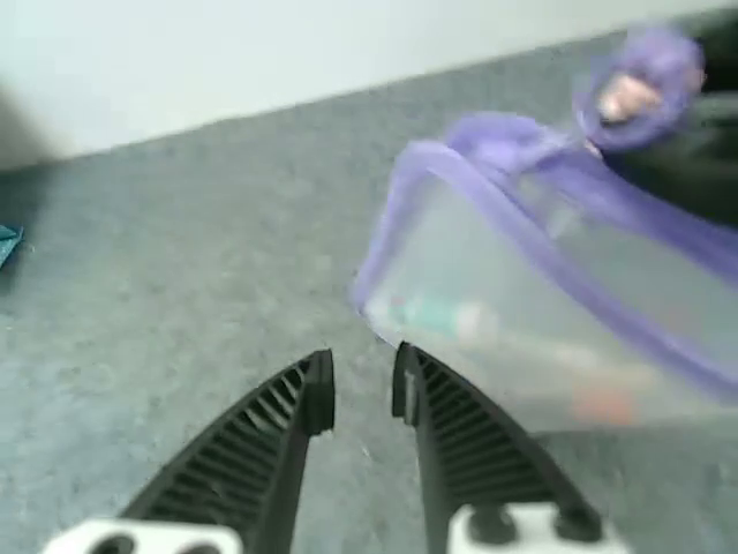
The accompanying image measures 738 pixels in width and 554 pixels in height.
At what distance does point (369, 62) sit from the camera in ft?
1.367

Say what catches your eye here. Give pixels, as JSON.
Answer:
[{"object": "pen", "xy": [438, 315]}, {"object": "pouch", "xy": [554, 313]}]

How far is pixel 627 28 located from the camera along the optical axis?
432mm

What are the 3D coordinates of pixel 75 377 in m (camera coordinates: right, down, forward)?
(-0.172, 0.065, 0.322)

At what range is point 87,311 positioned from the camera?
33.8 cm

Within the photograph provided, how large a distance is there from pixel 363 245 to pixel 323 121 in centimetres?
10.7

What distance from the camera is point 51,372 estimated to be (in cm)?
32.3

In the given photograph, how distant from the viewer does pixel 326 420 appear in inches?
4.83

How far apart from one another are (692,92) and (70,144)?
1.316 ft

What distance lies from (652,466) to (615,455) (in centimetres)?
2.1

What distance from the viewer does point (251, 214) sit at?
36.3 centimetres

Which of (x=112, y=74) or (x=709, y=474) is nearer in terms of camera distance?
(x=709, y=474)

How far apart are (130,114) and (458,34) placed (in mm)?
265

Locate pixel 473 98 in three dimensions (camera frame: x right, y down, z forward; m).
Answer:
(0.089, -0.133, 0.403)

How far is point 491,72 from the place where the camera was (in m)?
0.414

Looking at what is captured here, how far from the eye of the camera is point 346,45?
423 mm
